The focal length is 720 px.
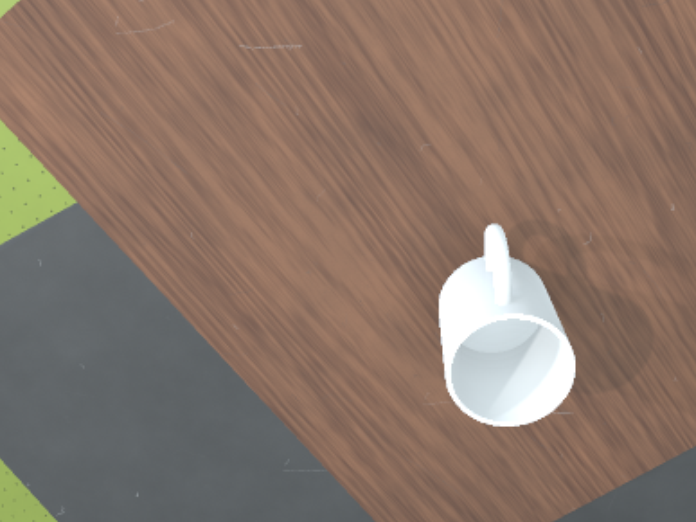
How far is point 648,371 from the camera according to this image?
0.49 m

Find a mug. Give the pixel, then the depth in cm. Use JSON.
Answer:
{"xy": [508, 351], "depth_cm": 48.6}

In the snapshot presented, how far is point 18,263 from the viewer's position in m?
0.49

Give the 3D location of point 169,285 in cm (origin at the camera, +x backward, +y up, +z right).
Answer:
(-49.2, -1.6, -11.8)

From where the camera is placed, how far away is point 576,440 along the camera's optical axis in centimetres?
51.7

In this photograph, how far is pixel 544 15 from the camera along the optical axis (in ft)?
1.34

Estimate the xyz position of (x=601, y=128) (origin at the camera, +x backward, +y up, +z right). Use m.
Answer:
(-0.431, 0.081, 0.155)

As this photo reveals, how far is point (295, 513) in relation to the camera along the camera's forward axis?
0.56m

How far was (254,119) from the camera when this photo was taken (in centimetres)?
44.5

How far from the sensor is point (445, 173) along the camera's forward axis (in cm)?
44.9

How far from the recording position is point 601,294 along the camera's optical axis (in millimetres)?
472
